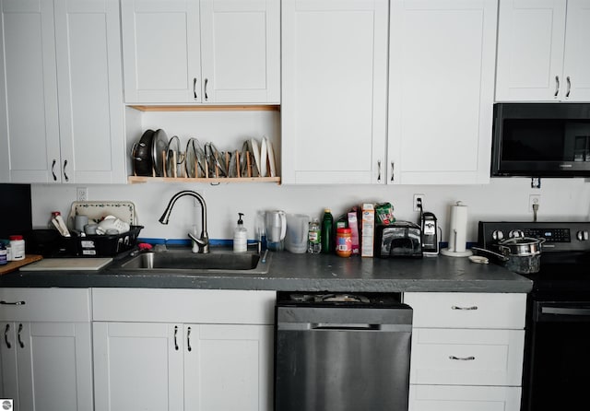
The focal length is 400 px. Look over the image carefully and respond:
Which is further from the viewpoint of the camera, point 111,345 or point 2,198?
point 2,198

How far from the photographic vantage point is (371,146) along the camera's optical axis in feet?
6.59

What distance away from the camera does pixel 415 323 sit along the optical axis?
1752 millimetres

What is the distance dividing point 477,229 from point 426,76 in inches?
38.1

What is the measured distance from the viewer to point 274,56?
1979 mm

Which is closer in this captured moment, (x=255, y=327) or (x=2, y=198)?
(x=255, y=327)

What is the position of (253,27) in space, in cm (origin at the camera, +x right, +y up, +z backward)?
(-21, 89, -197)

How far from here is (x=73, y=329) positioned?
5.92ft

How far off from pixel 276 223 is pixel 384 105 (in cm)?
86

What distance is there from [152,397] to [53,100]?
1542mm

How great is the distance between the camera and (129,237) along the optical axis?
2.22 metres

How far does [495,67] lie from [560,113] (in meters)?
0.39

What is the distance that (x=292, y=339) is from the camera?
5.43 feet

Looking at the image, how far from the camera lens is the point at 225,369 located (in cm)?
180

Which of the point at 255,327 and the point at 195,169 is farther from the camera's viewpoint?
the point at 195,169

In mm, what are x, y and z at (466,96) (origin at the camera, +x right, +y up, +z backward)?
(851, 544, -1974)

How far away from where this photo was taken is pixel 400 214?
92.7 inches

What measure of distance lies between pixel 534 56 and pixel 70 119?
2343 millimetres

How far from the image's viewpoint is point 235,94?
6.57ft

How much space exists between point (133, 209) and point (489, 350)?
2015 millimetres

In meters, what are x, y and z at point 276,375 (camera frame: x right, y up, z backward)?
(-0.08, -0.72, -1.67)
